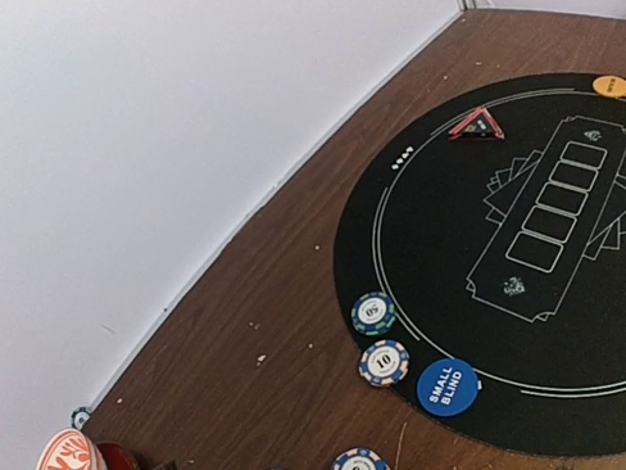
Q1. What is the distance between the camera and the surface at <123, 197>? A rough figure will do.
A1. 0.49 m

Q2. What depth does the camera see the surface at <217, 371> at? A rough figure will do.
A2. 0.43 m

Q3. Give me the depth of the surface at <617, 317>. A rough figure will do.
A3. 0.27 m

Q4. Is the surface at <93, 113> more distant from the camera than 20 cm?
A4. yes

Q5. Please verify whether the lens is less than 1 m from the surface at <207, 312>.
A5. yes

